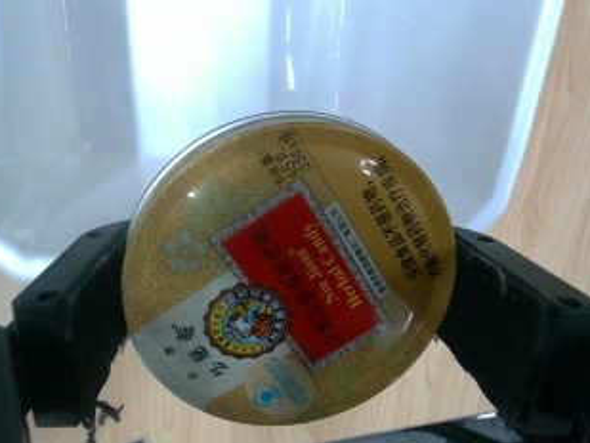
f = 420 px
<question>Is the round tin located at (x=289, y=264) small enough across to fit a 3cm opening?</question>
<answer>no</answer>
